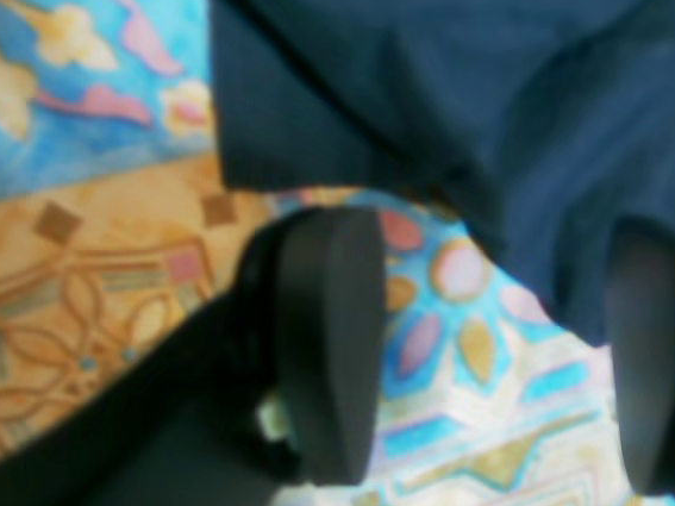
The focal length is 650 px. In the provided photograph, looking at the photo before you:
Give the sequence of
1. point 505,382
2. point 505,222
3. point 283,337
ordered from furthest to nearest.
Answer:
point 505,382 → point 505,222 → point 283,337

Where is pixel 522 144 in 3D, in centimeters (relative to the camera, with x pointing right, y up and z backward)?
(4.1, 2.4, -14.0)

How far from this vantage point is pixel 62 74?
0.516ft

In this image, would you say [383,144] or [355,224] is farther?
[383,144]

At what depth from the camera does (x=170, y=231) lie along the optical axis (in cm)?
16.1

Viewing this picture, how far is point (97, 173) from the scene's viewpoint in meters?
0.159

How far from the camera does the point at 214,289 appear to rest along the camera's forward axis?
163 millimetres

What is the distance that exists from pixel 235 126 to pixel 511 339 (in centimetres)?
8.6

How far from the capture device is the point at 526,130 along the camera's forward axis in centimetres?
14.1

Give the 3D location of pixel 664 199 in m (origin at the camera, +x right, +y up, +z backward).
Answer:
(0.079, 0.013, -0.146)

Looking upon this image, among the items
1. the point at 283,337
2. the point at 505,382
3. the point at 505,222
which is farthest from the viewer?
the point at 505,382

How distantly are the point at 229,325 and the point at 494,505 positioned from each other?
11.6 centimetres

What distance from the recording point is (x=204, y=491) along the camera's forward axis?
0.268 ft

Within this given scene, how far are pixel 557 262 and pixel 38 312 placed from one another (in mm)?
118

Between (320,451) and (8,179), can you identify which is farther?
(8,179)

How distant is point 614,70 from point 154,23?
4.01 inches

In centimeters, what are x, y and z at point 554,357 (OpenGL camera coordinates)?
(5.9, -2.9, -17.0)

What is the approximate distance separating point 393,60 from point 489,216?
0.038 m

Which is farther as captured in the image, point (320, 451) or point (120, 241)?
point (120, 241)

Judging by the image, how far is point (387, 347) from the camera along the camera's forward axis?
0.547 feet

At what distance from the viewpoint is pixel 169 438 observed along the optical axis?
0.075 metres

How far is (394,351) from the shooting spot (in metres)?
0.167

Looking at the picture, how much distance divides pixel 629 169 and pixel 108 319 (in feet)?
0.409
